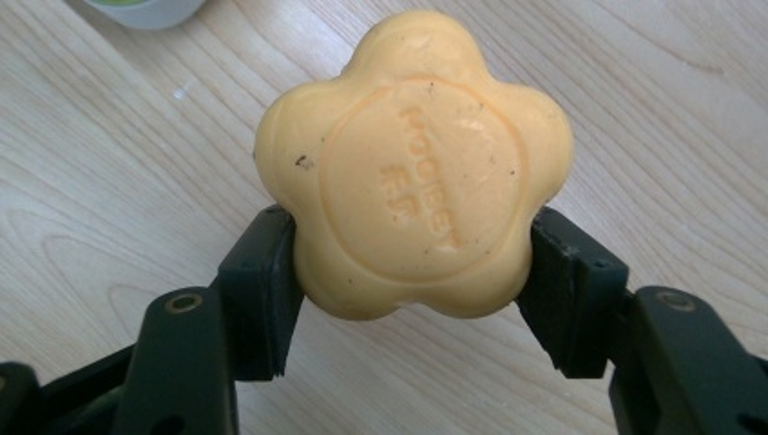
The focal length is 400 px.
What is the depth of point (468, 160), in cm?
6.5
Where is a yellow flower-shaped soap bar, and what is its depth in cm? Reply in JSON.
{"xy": [413, 151], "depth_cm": 6.5}
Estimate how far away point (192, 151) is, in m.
0.148
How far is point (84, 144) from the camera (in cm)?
14.6
